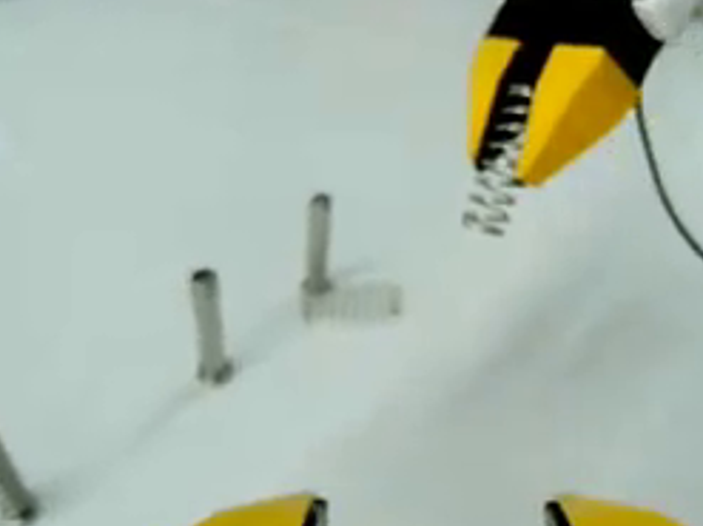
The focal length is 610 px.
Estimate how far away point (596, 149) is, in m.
0.550
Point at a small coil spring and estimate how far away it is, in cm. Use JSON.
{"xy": [493, 189], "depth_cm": 20.3}
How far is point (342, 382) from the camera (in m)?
0.271
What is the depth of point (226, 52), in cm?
63.5
